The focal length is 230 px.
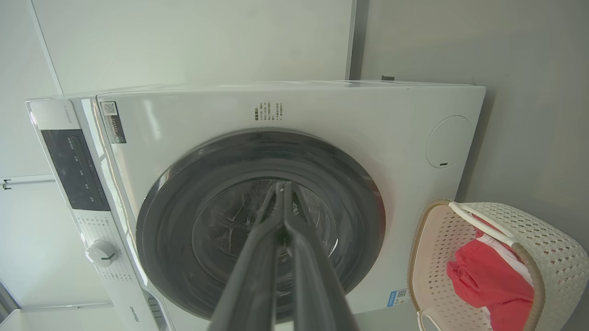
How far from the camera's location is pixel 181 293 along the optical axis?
47.6 cm

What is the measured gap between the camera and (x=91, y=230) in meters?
0.444

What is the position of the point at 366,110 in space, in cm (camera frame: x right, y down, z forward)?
(12.8, -13.3, 40.5)

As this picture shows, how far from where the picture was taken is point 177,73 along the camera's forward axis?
800 millimetres

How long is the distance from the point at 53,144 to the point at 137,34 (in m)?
0.573

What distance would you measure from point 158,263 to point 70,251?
1.032 metres

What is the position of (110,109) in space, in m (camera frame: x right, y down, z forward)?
(-0.283, -0.117, 0.344)

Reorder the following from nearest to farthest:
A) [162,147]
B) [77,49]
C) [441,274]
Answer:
[162,147] < [441,274] < [77,49]

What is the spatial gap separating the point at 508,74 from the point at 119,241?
2.663 feet

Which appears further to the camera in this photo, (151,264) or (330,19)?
(330,19)

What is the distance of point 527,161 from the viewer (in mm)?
384

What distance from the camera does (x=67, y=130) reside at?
37.0 centimetres

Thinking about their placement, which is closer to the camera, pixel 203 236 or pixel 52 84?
pixel 203 236

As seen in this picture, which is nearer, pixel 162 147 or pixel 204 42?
pixel 162 147

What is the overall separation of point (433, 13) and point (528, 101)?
35.2 centimetres

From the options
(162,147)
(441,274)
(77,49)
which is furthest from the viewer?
(77,49)

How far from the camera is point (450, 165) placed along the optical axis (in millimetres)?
471

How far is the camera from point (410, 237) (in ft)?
1.756

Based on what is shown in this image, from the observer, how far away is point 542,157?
0.359 metres

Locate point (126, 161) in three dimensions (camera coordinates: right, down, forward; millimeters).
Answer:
(-281, -39, 377)

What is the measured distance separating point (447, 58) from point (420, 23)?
0.539ft

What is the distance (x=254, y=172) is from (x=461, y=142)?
1.369 feet

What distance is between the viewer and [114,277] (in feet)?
1.549
